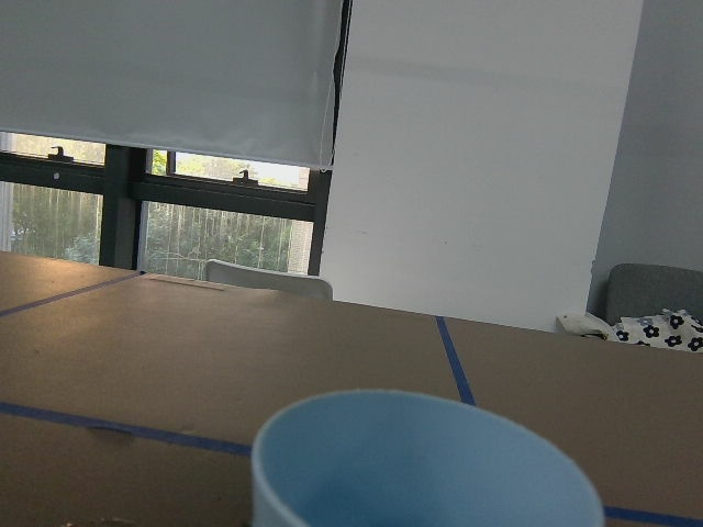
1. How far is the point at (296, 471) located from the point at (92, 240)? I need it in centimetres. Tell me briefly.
About 231.1 cm apart.
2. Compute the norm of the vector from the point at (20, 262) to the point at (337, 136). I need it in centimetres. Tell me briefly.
Approximately 122.7 cm.
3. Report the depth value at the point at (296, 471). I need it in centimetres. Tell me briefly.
Roughly 17.7 cm from the viewpoint.
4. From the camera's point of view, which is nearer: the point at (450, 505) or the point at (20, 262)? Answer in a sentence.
The point at (450, 505) is closest.
